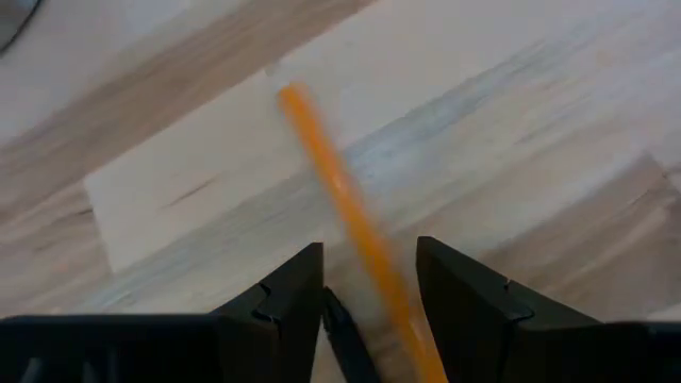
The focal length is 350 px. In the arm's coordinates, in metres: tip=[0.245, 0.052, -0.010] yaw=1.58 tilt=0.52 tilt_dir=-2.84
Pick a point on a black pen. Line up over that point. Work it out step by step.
Black pen: pixel (343, 330)
Going straight down, the gripper lands at: (376, 254)
Error right in the image ~ -0.011 m
Error up in the image ~ -0.025 m
Image right, in the arm's axes = (cos(yaw), sin(yaw)) = (cos(1.58), sin(1.58)) = (-0.009, 1.000)
Image up, in the arm's axes = (-sin(yaw), cos(yaw)) = (-1.000, -0.009)
Move = error right * image right + error up * image up = -0.011 * (-0.009, 1.000) + (-0.025) * (-1.000, -0.009) = (0.025, -0.011) m
New position = tip + move = (0.245, 0.052) + (0.025, -0.011) = (0.270, 0.041) m
Length of the move = sqrt(0.025**2 + (-0.011)**2) = 0.027 m
Already lined up (within 0.02 m)? 0.027 >= 0.02, so no
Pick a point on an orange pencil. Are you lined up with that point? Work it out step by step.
Orange pencil: pixel (341, 197)
Going straight down, the gripper lands at: (376, 254)
Error right in the image ~ -0.012 m
Error up in the image ~ 0.020 m
Image right, in the arm's axes = (cos(yaw), sin(yaw)) = (cos(1.58), sin(1.58)) = (-0.009, 1.000)
Image up, in the arm's axes = (-sin(yaw), cos(yaw)) = (-1.000, -0.009)
Move = error right * image right + error up * image up = -0.012 * (-0.009, 1.000) + 0.020 * (-1.000, -0.009) = (-0.020, -0.012) m
New position = tip + move = (0.245, 0.052) + (-0.020, -0.012) = (0.225, 0.040) m
Length of the move = sqrt((-0.020)**2 + (-0.012)**2) = 0.023 m
Lined up (within 0.02 m)? 0.023 >= 0.02, so no
